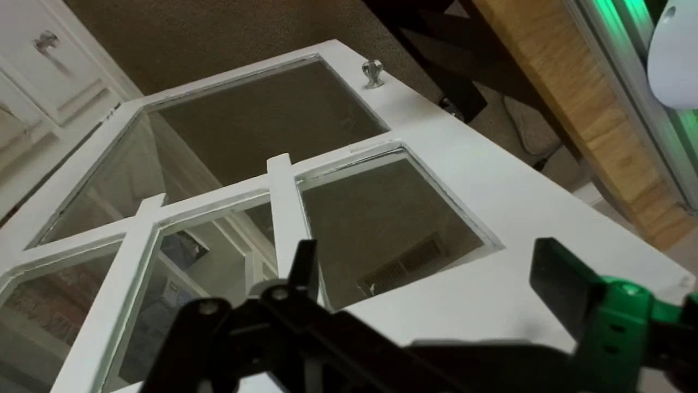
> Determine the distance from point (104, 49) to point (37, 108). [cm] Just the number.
36.9
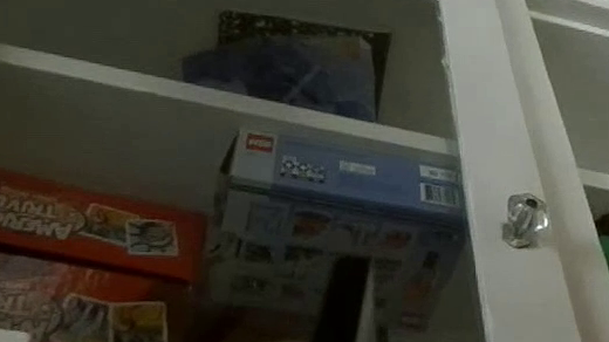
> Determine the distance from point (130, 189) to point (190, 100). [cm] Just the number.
10.3
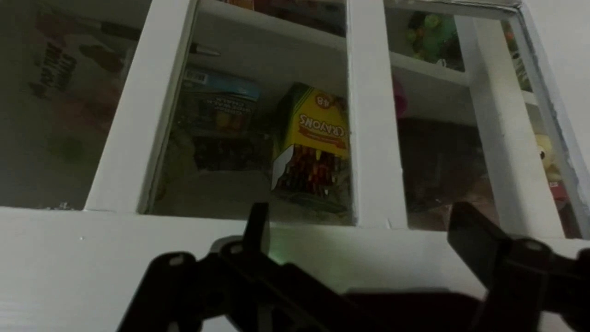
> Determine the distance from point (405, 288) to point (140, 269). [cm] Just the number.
12.5
